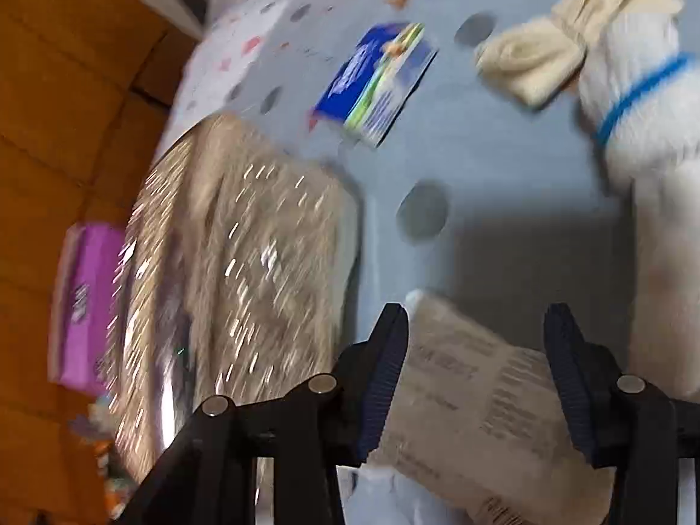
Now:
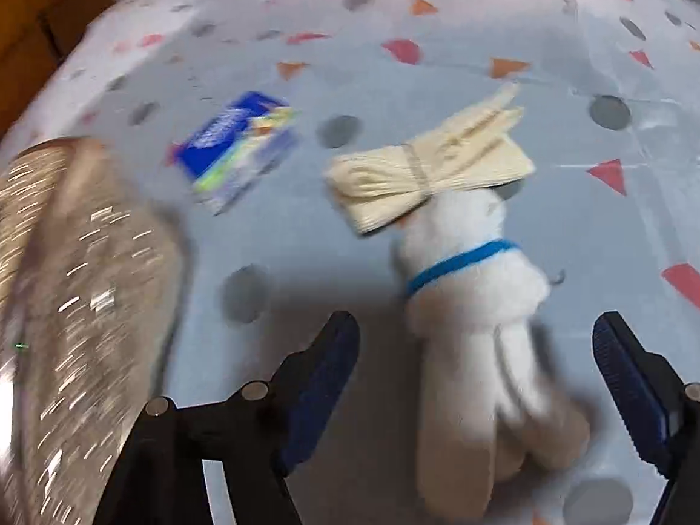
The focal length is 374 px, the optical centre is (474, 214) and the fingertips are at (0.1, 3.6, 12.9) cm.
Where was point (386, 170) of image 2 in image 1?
[539, 32]
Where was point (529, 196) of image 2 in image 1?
[687, 31]
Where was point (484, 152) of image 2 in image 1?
out of view
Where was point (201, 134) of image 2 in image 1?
[337, 80]
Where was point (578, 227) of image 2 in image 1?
out of view
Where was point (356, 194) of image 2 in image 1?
[516, 66]
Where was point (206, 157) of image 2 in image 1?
[349, 98]
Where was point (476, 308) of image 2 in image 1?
[681, 128]
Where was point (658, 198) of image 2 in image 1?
out of view
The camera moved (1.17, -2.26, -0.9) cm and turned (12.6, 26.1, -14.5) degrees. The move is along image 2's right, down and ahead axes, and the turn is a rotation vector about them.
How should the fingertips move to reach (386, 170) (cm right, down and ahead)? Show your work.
Same point in image 1: (539, 32)
Lens distortion: too large to triangulate
Depth by eye ≈ 17.6 cm
Right of the camera ≈ -4.3 cm
Down from the camera ≈ -2.1 cm
From the fingertips = (right, down, depth) − fingertips = (-4.3, -2.1, 17.6) − (0.1, 3.6, 12.9) = (-4.4, -5.7, 4.7) cm
Between the fingers? no
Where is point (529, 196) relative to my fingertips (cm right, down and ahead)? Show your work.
Same point in image 1: (687, 31)
Lens distortion: too large to triangulate
Depth by eye ≈ 20.2 cm
Right of the camera = (x − centre x) × depth ÷ focal length = (529 − 474) × 20.2 ÷ 374 = 3.0 cm
Down from the camera = (y − centre y) × depth ÷ focal length = (196 − 214) × 20.2 ÷ 374 = -1.0 cm
From the fingertips = (right, down, depth) − fingertips = (3.0, -1.0, 20.2) − (0.1, 3.6, 12.9) = (2.9, -4.6, 7.3) cm
Between the fingers? no
